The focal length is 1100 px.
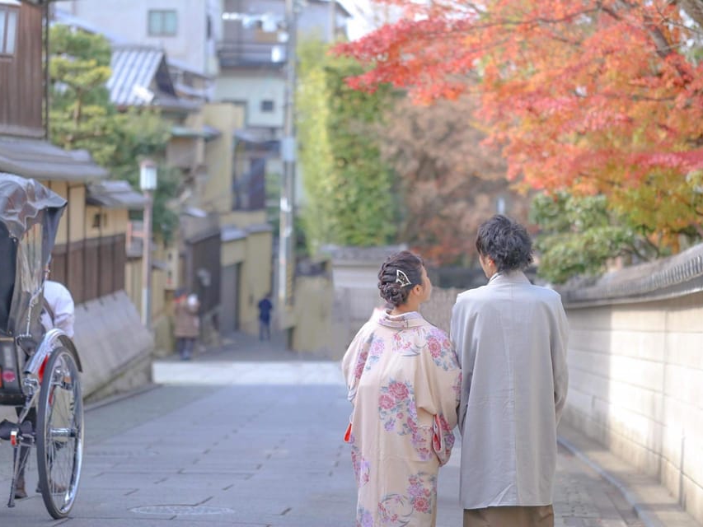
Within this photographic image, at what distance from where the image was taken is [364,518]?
5.26 meters

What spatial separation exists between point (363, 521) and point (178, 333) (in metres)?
28.0

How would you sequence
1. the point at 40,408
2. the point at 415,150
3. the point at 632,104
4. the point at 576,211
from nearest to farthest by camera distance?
the point at 40,408 < the point at 632,104 < the point at 576,211 < the point at 415,150

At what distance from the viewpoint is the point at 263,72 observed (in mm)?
55543

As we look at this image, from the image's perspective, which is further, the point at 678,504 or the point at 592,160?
the point at 592,160

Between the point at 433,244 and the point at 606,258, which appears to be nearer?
the point at 606,258

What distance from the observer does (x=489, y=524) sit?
523cm

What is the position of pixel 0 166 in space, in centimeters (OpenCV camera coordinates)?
(-419, -116, 1313)

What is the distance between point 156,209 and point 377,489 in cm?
2855

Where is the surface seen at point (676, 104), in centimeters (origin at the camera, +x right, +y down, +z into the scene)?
(298, -146, 1017)

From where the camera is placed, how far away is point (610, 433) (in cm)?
1264

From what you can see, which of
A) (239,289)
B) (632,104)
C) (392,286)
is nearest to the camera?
(392,286)

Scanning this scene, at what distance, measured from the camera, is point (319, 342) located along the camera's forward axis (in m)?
36.6

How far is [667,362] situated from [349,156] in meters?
24.5

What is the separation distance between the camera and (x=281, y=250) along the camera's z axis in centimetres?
3457

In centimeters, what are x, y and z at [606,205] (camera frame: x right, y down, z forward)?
(345, -79, 1500)

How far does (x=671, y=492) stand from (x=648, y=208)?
3.72 meters

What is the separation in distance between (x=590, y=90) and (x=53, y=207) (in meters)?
5.58

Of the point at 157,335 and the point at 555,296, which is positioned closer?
the point at 555,296

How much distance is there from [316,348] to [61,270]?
19239 mm

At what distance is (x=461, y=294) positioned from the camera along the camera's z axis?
539 cm

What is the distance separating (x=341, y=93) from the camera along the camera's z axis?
3303 cm

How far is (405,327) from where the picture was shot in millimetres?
5277
